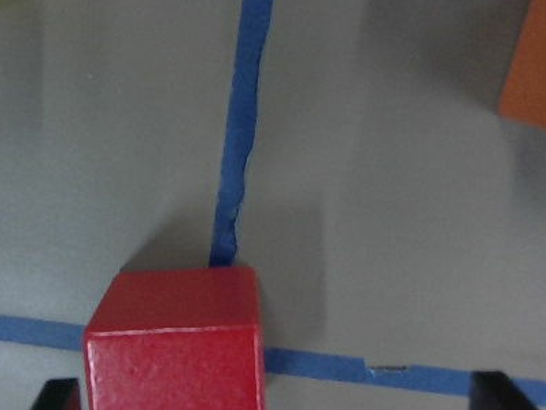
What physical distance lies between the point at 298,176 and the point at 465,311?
0.08m

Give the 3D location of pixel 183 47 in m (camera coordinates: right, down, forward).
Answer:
(-0.029, -0.052, 0.205)

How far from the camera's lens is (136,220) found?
21.8cm

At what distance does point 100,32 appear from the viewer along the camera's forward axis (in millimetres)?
202

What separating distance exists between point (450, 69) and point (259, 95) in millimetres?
63

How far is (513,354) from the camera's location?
237 millimetres

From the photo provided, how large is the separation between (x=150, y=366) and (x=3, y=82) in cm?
10.5

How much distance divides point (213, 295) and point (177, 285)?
0.01 metres

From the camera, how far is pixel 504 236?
0.742 feet

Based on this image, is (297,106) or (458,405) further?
(458,405)

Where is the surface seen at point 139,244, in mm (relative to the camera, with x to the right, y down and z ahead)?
(-46, 14, 221)

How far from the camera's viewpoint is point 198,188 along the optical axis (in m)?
0.22

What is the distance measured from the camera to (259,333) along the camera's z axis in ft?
0.59

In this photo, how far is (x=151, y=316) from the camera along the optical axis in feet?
0.61

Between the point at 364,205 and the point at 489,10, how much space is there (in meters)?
0.07

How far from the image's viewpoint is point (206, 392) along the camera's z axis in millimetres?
182

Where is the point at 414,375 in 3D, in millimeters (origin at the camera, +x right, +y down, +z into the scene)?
(50, 60, 237)

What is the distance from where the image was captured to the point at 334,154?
0.710ft

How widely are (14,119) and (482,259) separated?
167mm

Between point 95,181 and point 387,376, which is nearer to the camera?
point 95,181

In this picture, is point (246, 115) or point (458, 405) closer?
point (246, 115)
